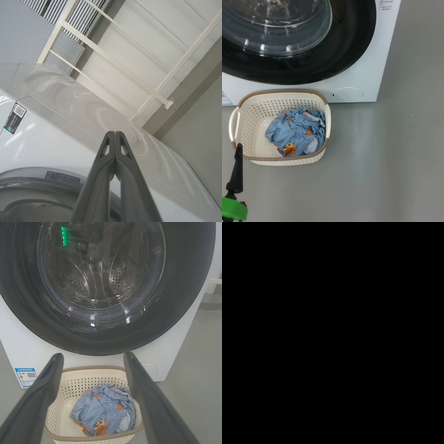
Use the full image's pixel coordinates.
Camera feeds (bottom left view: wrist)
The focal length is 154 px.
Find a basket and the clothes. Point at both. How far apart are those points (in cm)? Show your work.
Basket: pixel (73, 375), depth: about 52.1 cm
Clothes: pixel (103, 406), depth: about 45.3 cm
Offset across the image: about 12.4 cm
Depth offset = 52.1 - 45.3 = 6.8 cm
Straight-line distance = sqrt(offset across the image^2 + depth offset^2) = sqrt(12.4^2 + 6.8^2) = 14.1 cm
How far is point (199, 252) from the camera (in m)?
0.306
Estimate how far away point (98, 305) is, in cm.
44.5
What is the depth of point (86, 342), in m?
0.429
